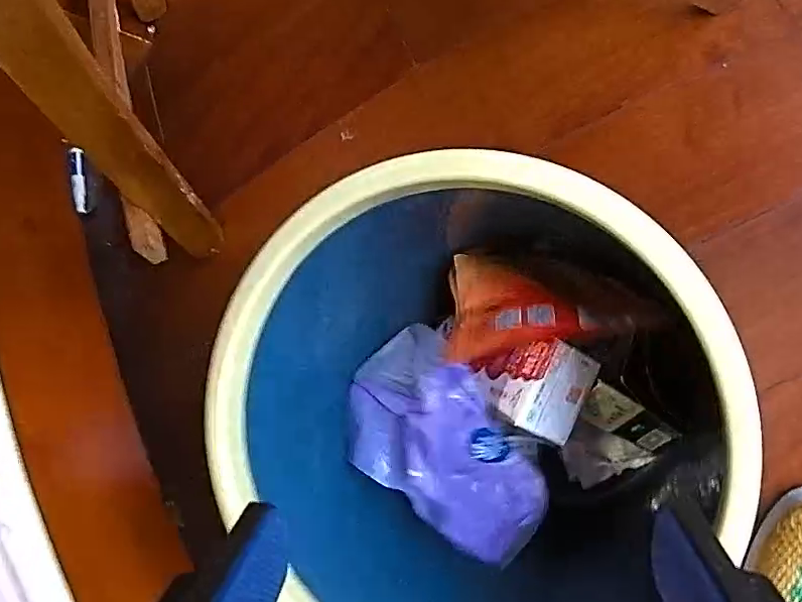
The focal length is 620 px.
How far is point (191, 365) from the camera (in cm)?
59.8
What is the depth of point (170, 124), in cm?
59.0
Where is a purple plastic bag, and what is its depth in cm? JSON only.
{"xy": [426, 438], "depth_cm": 32.7}
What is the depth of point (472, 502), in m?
0.339
